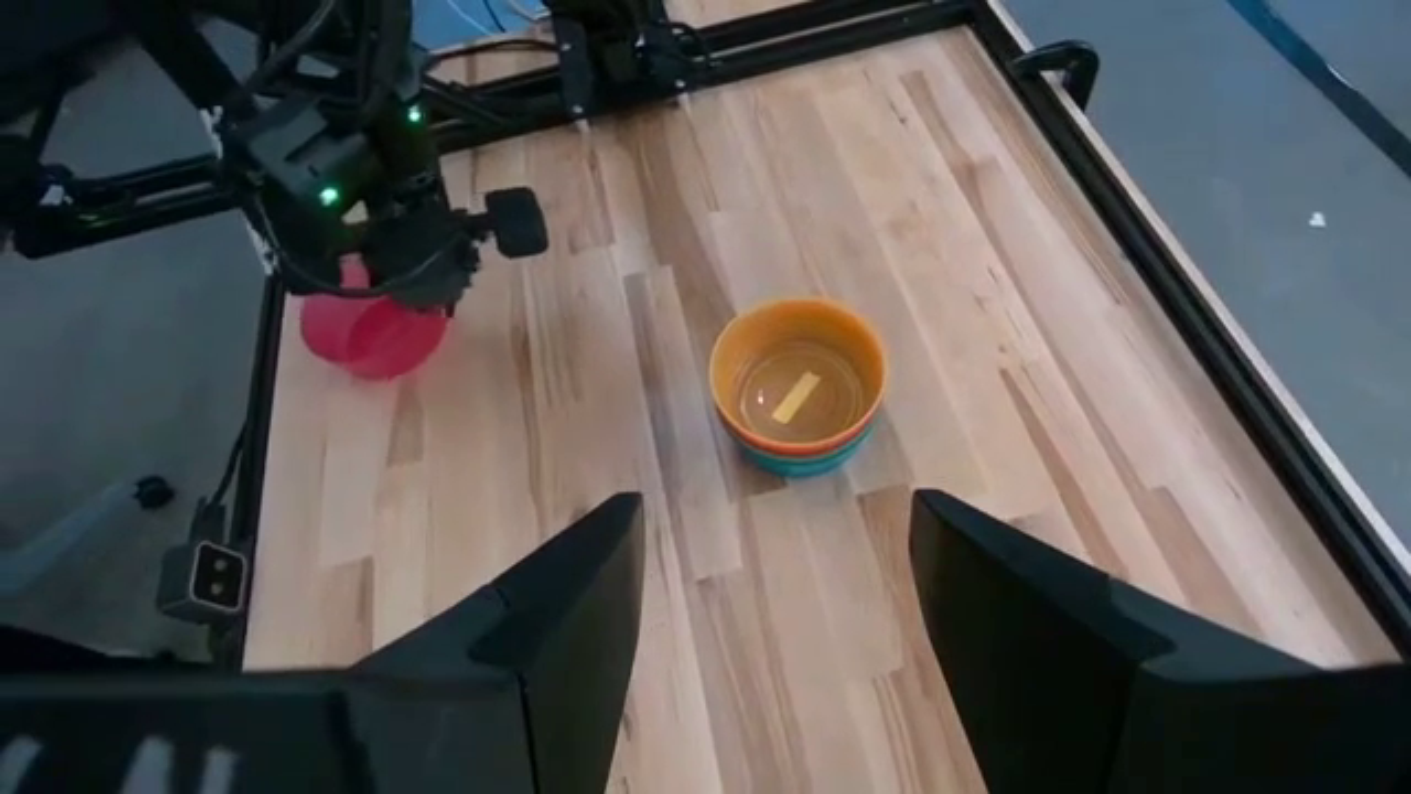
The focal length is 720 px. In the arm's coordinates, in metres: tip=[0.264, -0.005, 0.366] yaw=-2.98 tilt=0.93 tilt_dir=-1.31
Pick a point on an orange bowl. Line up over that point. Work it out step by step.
Orange bowl: pixel (803, 380)
Going straight down, the gripper lands at: (820, 763)
Error right in the picture ≈ 0.005 m, after correcting for the viewing angle (in raw pixels, the point is left of the landing spot)
Error up in the picture ≈ 0.263 m
Picture right, in the arm's axes = (cos(yaw), sin(yaw)) = (cos(-2.98), sin(-2.98)) = (-0.987, -0.161)
Picture up, in the arm's axes = (-sin(yaw), cos(yaw)) = (0.161, -0.987)
Move = error right · picture right + error up · picture up = 0.005 · (-0.987, -0.161) + 0.263 · (0.161, -0.987) = (0.037, -0.260) m
Target = tip + move = (0.264, -0.005) + (0.037, -0.260) = (0.301, -0.265) m
Length of the move = √(0.037² + (-0.260)²) = 0.263 m
Lined up to begin with (within 0.02 m)? 0.263 ≥ 0.02, so no
